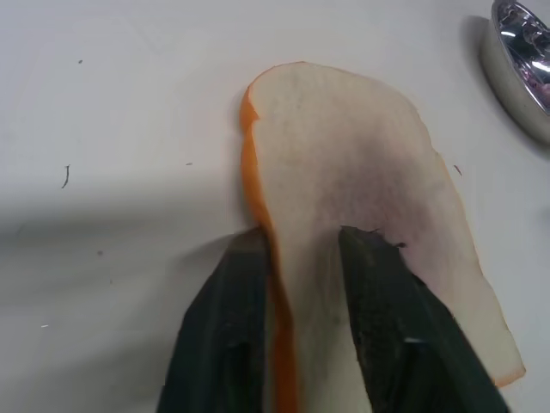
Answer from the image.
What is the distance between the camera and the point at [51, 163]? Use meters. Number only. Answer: 0.091
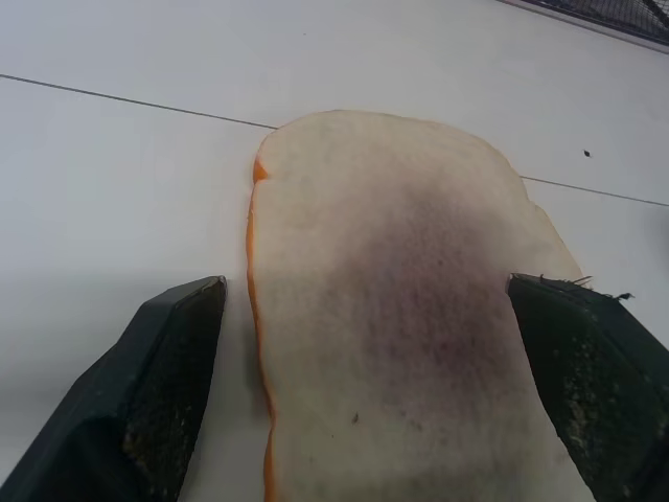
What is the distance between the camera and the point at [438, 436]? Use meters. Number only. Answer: 0.087
